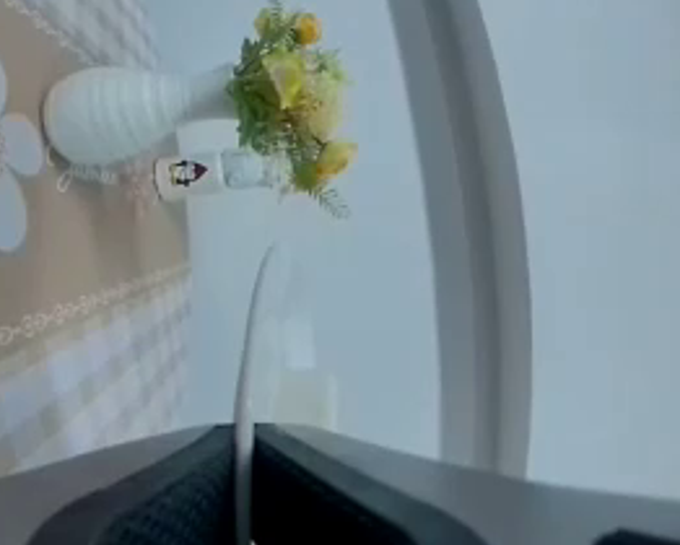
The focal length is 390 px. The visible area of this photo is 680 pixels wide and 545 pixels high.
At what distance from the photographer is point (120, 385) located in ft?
1.434

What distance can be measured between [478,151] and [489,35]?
267 millimetres

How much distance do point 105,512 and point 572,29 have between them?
45.11 inches

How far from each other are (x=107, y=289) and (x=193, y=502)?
1.399 ft

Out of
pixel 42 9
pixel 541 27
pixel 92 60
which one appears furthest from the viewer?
pixel 541 27

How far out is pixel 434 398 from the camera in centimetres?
93.9

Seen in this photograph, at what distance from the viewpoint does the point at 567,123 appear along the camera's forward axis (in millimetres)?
811

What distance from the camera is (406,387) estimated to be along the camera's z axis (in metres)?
0.932

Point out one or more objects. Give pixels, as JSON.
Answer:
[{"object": "plate", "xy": [255, 364]}]

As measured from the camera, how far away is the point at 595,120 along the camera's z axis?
82.2cm

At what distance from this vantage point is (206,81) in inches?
13.16

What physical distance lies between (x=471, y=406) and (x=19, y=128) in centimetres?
102.0

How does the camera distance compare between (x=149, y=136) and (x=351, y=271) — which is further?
(x=351, y=271)

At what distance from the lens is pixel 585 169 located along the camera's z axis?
81.9 cm

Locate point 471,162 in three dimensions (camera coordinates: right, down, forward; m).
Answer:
(0.320, -0.256, 0.926)

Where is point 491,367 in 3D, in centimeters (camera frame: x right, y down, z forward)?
(36.5, 22.6, 94.6)

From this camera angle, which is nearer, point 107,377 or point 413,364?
point 107,377

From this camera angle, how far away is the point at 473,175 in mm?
929
